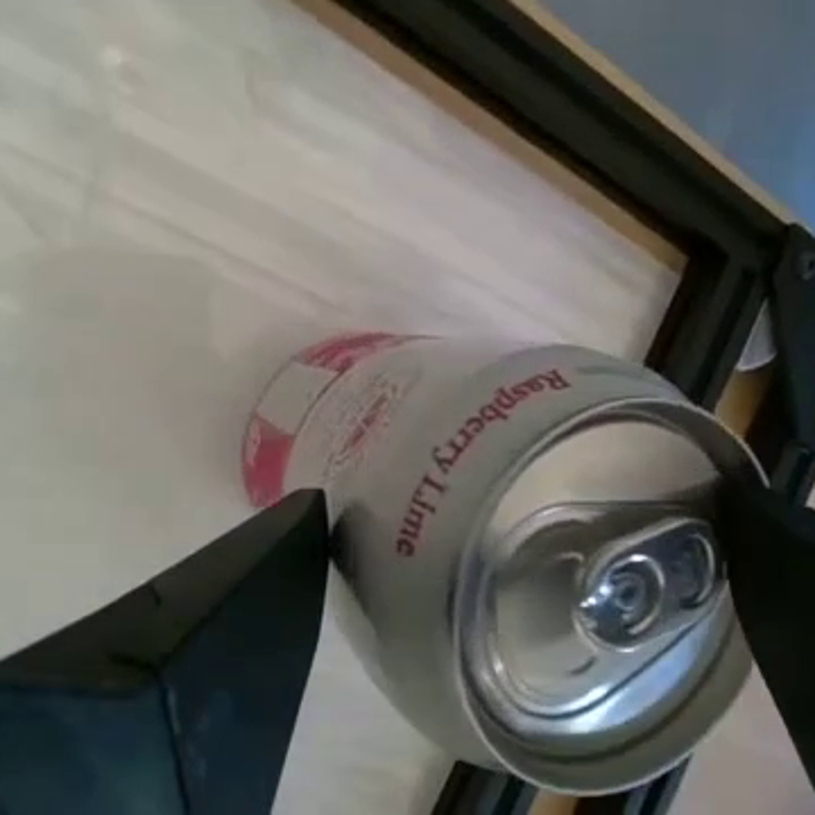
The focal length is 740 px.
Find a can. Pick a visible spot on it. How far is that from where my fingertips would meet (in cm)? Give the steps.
Where the fingertips would meet: at (531, 531), depth ~ 10.9 cm
Can: at (519, 465), depth ~ 8.8 cm
Ahead = object depth - fingertip depth = 8.8 - 10.9 = -2.1 cm
Right of the fingertips ~ -0.3 cm
Down from the fingertips ~ -1.1 cm
Total distance = sqrt(ahead**2 + right**2 + down**2) = sqrt((-2.1)**2 + (-0.3)**2 + (-1.1)**2) = 2.4 cm
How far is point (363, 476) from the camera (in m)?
0.104
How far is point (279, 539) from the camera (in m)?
0.085
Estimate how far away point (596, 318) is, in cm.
22.7
